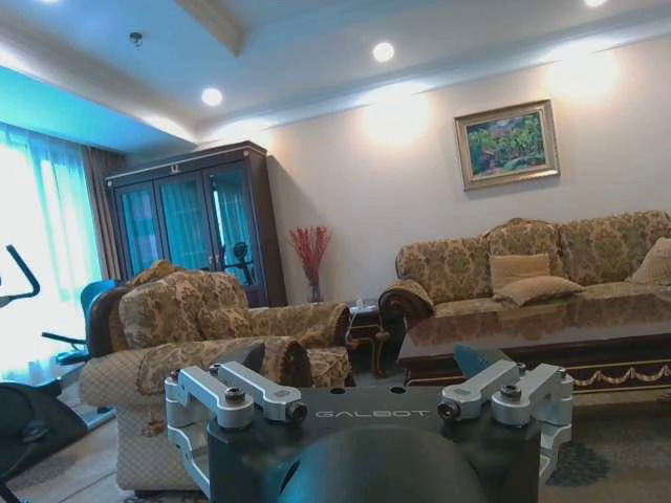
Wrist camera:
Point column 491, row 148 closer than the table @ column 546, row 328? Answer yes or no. no
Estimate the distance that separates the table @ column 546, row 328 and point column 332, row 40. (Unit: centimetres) My estimate is 252.7 centimetres.
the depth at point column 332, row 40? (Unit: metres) Maybe 3.105 metres.
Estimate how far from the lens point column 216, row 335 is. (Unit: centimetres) Close to 208.2 centimetres.
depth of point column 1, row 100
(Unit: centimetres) About 282.3 centimetres from the camera.
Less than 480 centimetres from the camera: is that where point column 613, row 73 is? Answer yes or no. yes
